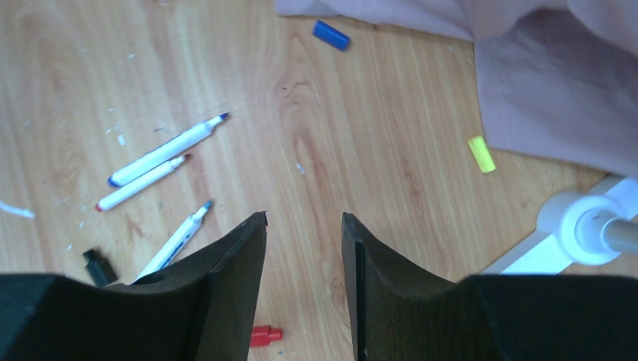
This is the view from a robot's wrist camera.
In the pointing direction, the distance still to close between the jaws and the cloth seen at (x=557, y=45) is 17.8 centimeters.
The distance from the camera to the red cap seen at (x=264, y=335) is 26.6 centimeters.
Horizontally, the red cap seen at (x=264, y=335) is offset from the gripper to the left.
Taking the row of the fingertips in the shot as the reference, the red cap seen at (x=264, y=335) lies below it.
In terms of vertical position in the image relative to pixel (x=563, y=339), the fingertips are further up.
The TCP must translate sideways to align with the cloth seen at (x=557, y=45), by 20.8 centimeters to the right.
